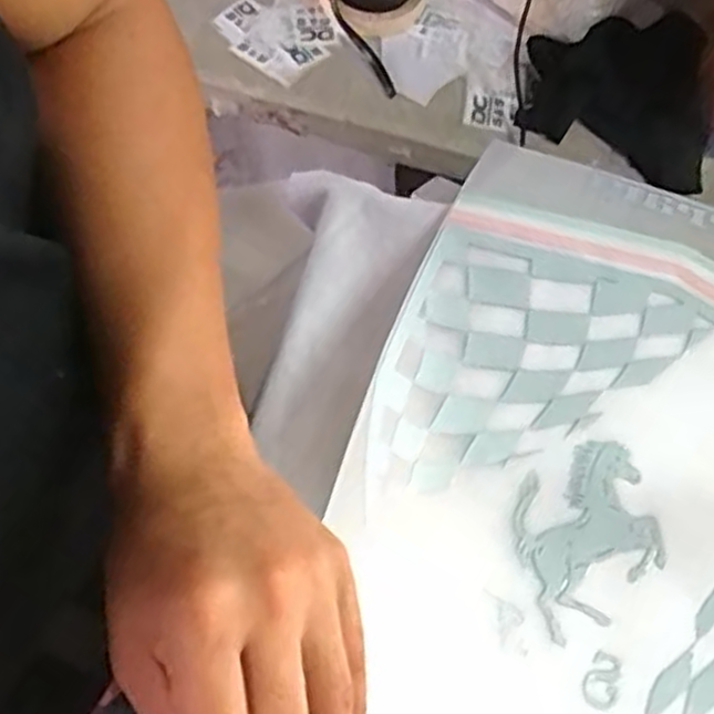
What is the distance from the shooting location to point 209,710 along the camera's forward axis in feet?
0.89

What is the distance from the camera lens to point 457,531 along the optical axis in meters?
0.41

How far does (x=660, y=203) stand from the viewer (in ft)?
1.68

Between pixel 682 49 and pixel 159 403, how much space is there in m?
0.58

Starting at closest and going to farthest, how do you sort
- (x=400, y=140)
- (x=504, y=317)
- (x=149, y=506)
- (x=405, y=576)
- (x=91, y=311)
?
(x=149, y=506) → (x=91, y=311) → (x=405, y=576) → (x=504, y=317) → (x=400, y=140)

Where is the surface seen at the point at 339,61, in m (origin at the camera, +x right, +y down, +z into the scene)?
(-0.015, -0.248, 0.679)

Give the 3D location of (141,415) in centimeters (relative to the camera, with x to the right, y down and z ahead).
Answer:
(-8.3, 2.2, 32.8)

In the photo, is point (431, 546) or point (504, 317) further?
point (504, 317)

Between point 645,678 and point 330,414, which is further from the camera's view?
point 330,414

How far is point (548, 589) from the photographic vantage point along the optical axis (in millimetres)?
416

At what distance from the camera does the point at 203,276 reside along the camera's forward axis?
1.161 ft

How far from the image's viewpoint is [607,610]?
415mm

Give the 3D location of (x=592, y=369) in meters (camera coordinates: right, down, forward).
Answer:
(0.128, 0.006, 0.457)

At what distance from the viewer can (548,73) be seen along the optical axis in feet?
2.21

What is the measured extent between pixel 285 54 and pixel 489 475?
415mm

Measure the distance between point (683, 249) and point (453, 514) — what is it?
213mm

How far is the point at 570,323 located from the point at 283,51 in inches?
14.35

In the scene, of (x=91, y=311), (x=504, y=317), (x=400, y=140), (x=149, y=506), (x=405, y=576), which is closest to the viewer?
(x=149, y=506)

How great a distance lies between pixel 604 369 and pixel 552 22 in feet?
1.21

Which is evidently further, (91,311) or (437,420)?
(437,420)

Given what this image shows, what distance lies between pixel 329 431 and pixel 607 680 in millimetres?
181

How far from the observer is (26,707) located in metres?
0.45

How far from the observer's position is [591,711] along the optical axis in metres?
0.40
